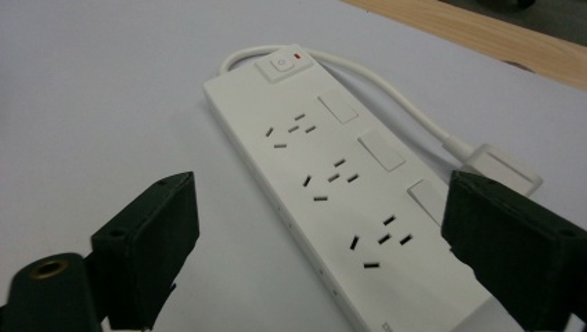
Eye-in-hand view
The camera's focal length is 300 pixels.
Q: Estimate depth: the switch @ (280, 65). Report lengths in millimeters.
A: ~229 mm
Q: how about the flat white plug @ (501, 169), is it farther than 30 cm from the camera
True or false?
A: false
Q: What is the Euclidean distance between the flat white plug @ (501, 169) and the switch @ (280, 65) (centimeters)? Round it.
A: ~16 cm
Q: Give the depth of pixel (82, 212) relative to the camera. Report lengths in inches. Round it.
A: ~8 in
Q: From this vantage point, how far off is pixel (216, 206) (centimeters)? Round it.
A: ~20 cm
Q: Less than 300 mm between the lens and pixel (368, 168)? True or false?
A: true
